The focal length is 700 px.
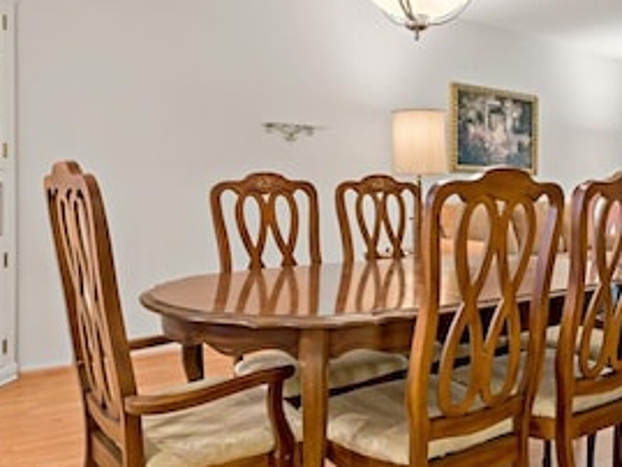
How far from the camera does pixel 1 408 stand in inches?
139

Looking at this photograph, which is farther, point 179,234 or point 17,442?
point 179,234

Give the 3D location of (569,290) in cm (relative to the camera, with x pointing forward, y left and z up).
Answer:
(184, -71, -15)

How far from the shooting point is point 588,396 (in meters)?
1.95

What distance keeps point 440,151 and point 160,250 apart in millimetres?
1879

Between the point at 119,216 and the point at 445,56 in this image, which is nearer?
the point at 119,216

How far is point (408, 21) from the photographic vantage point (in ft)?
8.10

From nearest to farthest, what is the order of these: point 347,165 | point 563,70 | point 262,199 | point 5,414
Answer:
1. point 262,199
2. point 5,414
3. point 347,165
4. point 563,70

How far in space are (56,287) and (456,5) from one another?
2.73 metres

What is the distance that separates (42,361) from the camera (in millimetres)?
4103

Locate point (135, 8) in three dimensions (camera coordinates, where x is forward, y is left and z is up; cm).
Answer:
(421, 101, 134)

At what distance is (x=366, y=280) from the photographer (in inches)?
91.9

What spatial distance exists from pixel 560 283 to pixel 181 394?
4.13 ft

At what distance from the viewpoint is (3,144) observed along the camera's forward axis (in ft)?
12.3

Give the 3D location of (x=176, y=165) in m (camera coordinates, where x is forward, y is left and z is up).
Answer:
(4.44, 0.80, 0.43)

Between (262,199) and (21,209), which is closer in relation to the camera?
(262,199)

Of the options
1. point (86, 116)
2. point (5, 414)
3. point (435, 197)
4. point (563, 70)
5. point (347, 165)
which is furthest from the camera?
point (563, 70)

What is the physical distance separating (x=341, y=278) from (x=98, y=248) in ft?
3.39

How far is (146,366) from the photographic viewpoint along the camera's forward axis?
4.26m

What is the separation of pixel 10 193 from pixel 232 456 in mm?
2575

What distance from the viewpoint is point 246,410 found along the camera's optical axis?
1.92 metres

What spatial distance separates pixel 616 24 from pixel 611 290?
15.1 feet

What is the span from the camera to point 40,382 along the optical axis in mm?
3917
